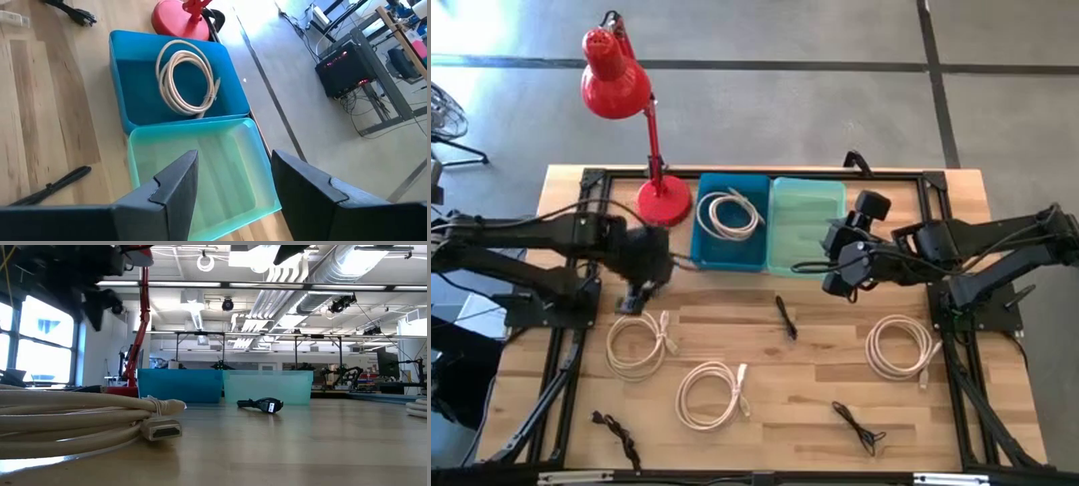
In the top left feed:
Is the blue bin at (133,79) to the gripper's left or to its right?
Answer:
Left.
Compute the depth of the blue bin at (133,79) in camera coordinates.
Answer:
42.5 cm.
